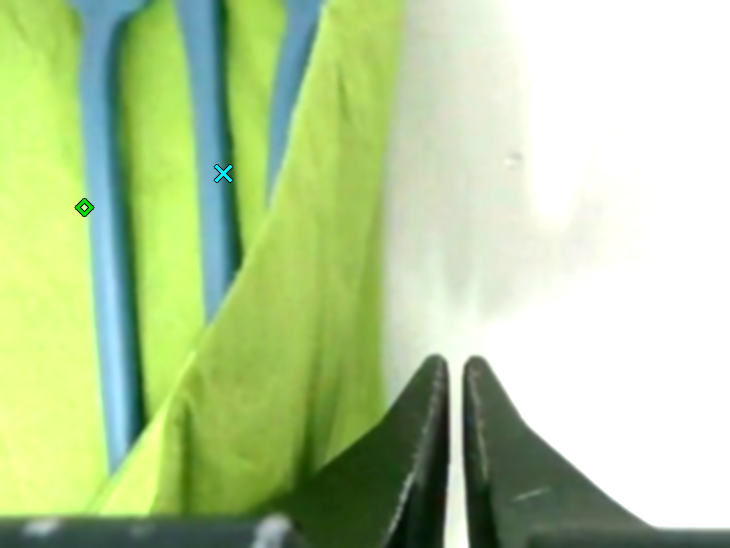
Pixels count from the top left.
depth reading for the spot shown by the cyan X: 17.2cm.
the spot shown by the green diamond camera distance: 18.8cm.
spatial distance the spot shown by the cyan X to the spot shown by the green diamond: 3.7cm.
